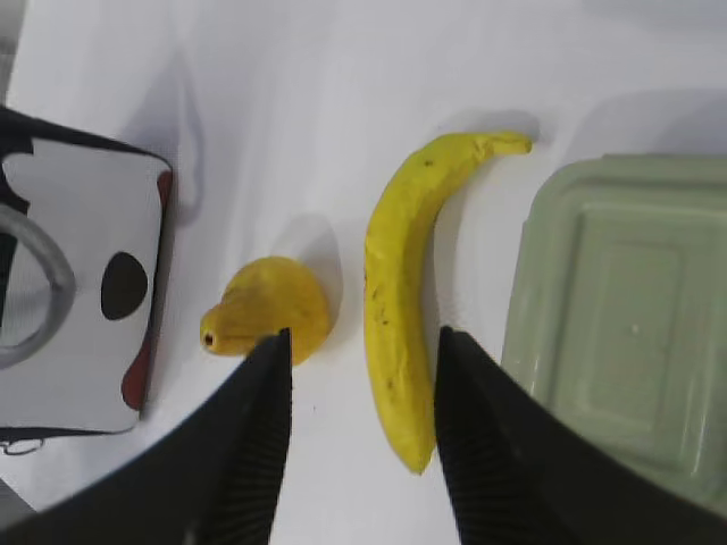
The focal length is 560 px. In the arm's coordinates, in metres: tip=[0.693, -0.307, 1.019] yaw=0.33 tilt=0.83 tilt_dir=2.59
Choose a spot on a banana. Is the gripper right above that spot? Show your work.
Banana: at (407, 301)
Where the gripper would land: (547, 359)
Gap right in the image ≈ -0.087 m
Gap up in the image ≈ 0.032 m
Image right, in the arm's axes = (cos(yaw), sin(yaw)) = (cos(0.33), sin(0.33)) = (0.946, 0.324)
Image up, in the arm's axes = (-sin(yaw), cos(yaw)) = (-0.324, 0.946)
Move = gap right · image right + gap up · image up = -0.087 · (0.946, 0.324) + 0.032 · (-0.324, 0.946) = (-0.093, 0.002) m
Goal = tip + move = (0.693, -0.307) + (-0.093, 0.002) = (0.600, -0.305) m
Length of the move = √((-0.093)² + 0.002²) = 0.093 m
Lined up (within 0.02 m)? 0.093 ≥ 0.02, so no
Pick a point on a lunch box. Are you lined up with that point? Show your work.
Lunch box: at (619, 370)
Where the gripper would land: (547, 359)
Gap right in the image ≈ 0.028 m
Gap up in the image ≈ -0.005 m
Image right, in the arm's axes = (cos(yaw), sin(yaw)) = (cos(0.33), sin(0.33)) = (0.946, 0.324)
Image up, in the arm's axes = (-sin(yaw), cos(yaw)) = (-0.324, 0.946)
Move = gap right · image right + gap up · image up = 0.028 · (0.946, 0.324) + (-0.005) · (-0.324, 0.946) = (0.028, 0.004) m
Goal = tip + move = (0.693, -0.307) + (0.028, 0.004) = (0.721, -0.303) m
Length of the move = √(0.028² + 0.004²) = 0.028 m
Lined up (within 0.02 m)? 0.028 ≥ 0.02, so no
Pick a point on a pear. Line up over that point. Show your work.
Pear: at (268, 310)
Where the gripper would land: (547, 359)
Gap right in the image ≈ -0.171 m
Gap up in the image ≈ 0.029 m
Image right, in the arm's axes = (cos(yaw), sin(yaw)) = (cos(0.33), sin(0.33)) = (0.946, 0.324)
Image up, in the arm's axes = (-sin(yaw), cos(yaw)) = (-0.324, 0.946)
Move = gap right · image right + gap up · image up = -0.171 · (0.946, 0.324) + 0.029 · (-0.324, 0.946) = (-0.171, -0.028) m
Goal = tip + move = (0.693, -0.307) + (-0.171, -0.028) = (0.522, -0.335) m
Length of the move = √((-0.171)² + (-0.028)²) = 0.173 m
Lined up before moving (within 0.02 m)? 0.173 ≥ 0.02, so no
